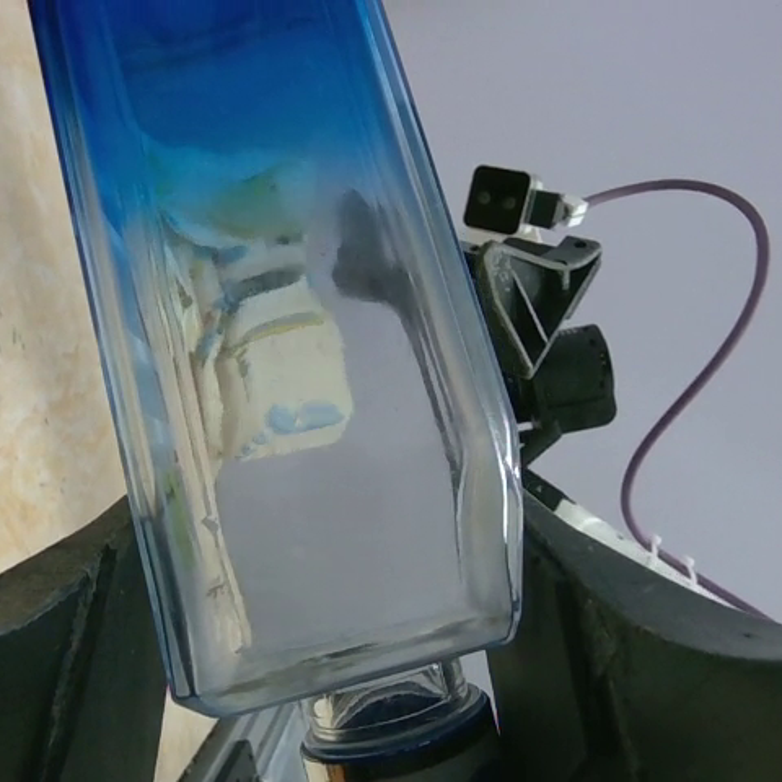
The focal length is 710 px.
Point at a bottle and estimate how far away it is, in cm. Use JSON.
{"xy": [307, 395], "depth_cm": 10.2}
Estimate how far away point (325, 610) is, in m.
0.097
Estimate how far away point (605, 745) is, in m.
0.077
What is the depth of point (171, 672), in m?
0.096
